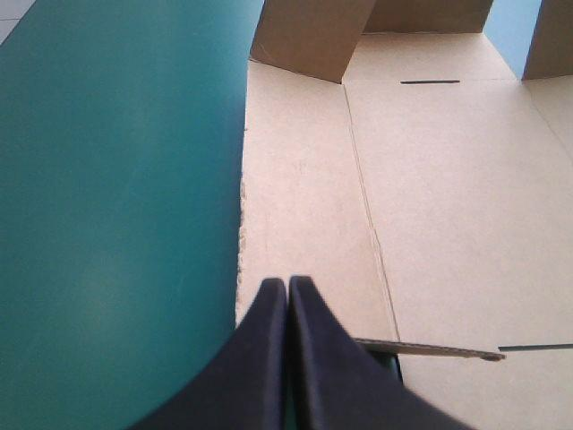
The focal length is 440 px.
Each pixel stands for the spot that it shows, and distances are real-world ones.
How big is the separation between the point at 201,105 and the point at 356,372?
0.39 metres

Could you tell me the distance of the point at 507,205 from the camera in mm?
340

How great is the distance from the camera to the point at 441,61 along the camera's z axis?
0.48 m

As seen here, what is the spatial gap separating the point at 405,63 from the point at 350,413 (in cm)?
46.3

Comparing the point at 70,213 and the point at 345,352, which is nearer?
the point at 345,352

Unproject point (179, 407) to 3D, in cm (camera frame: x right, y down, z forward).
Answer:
(-1.5, 3.0, 6.3)

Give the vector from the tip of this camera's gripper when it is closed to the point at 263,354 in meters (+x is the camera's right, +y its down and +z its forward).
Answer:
(-0.005, -0.003, -0.041)

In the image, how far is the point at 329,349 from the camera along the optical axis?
0.08 meters

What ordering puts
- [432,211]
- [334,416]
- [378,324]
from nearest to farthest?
[334,416] < [378,324] < [432,211]

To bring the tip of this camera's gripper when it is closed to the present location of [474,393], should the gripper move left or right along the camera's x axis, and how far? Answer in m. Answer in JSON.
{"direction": "right", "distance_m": 0.105}

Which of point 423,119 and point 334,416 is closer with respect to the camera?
point 334,416

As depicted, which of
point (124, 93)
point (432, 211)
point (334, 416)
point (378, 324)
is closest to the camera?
point (334, 416)

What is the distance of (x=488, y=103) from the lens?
0.43m

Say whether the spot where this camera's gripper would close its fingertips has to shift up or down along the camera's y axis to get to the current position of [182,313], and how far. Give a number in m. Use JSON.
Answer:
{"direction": "down", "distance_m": 0.046}

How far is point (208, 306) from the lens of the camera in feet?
0.95

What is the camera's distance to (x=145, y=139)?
40.5cm

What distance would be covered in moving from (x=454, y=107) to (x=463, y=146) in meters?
0.06

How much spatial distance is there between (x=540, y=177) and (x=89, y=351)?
1.156 feet

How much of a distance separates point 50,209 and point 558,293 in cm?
36.9

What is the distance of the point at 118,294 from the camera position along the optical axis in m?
0.30

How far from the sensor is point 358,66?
1.535 ft

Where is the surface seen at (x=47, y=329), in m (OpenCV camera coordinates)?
(-0.149, 0.086, 0.282)

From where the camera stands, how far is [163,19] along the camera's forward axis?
22.05 inches

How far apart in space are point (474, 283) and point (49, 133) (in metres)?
0.38

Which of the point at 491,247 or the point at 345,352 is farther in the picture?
the point at 491,247

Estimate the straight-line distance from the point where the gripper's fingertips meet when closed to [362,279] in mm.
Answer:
184

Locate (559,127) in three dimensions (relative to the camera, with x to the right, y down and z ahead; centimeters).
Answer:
(24.6, -5.8, 39.9)
